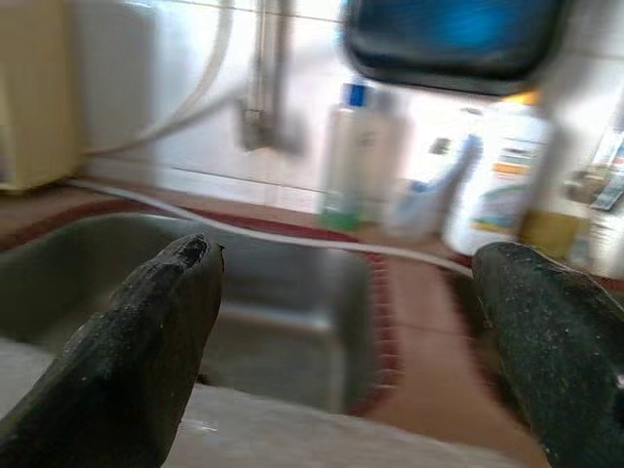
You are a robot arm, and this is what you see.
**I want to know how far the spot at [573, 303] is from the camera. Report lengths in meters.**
0.068

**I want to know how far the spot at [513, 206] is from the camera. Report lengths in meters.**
0.519

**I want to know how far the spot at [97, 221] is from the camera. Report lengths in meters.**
0.542

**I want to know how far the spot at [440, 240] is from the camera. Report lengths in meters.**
0.585

